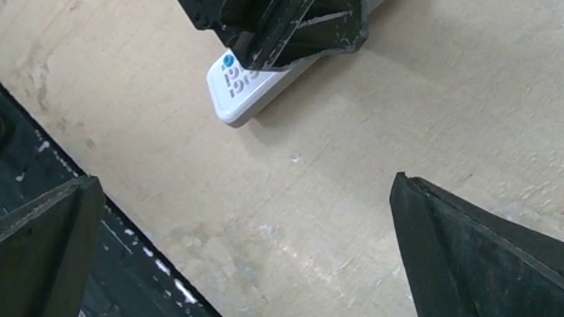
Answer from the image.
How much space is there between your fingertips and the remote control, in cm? About 13.8 centimeters.
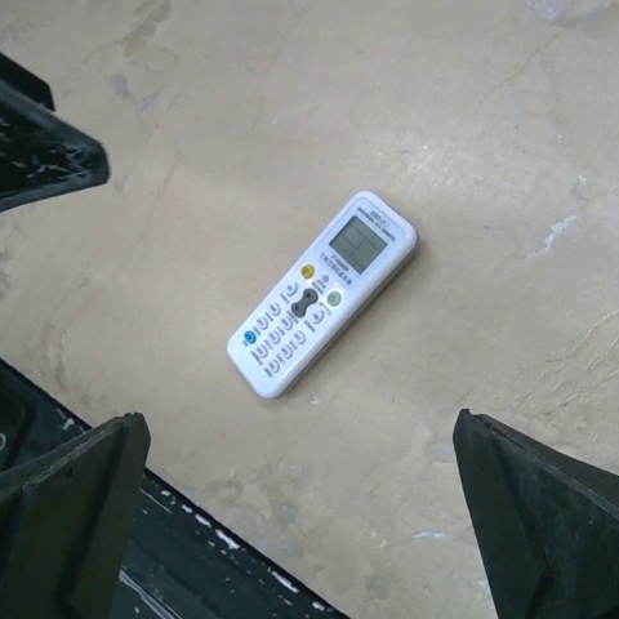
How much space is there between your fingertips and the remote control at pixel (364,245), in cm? About 18.3 centimeters.
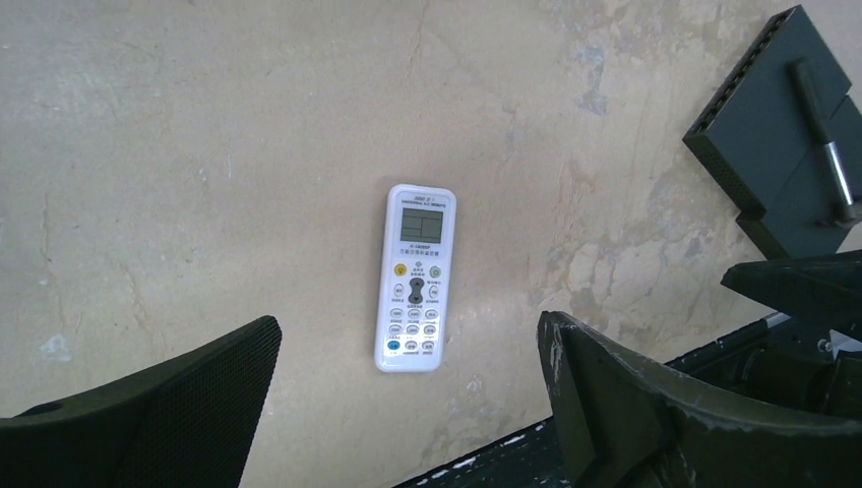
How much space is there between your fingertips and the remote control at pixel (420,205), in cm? About 16.3 centimeters.
